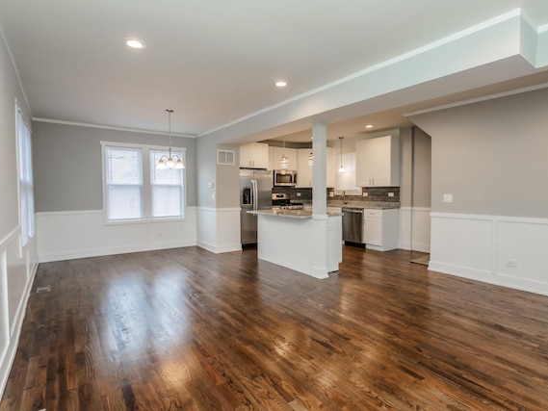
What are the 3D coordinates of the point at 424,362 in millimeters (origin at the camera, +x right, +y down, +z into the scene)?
(1147, 1199, 2366)

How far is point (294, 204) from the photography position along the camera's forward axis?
8.29 metres

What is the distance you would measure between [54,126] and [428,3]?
627cm

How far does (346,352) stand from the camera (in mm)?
2521

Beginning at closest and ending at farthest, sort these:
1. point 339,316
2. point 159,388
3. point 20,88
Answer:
point 159,388 < point 339,316 < point 20,88

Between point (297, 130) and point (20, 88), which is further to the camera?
point (297, 130)

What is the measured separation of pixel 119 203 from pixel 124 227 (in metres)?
0.51

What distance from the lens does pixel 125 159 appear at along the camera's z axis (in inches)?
258

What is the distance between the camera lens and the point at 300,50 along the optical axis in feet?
9.48

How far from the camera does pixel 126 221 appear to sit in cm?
654

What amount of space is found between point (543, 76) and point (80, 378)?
535cm

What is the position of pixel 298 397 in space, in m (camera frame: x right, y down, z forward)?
(0.15, 1.23, 2.00)

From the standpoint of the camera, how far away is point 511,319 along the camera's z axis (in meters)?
3.14

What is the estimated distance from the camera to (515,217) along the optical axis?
13.4 ft

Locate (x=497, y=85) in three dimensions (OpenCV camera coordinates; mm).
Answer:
(2751, -1481, 3806)

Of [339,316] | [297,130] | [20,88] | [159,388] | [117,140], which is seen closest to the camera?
[159,388]

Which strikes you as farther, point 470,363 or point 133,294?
point 133,294

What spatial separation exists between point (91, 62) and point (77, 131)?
345cm

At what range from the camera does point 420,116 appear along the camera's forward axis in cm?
511

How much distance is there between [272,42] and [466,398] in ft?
9.94

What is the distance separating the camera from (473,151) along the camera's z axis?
4.50 m

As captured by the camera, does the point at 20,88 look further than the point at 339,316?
Yes

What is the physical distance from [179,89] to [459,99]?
3923mm
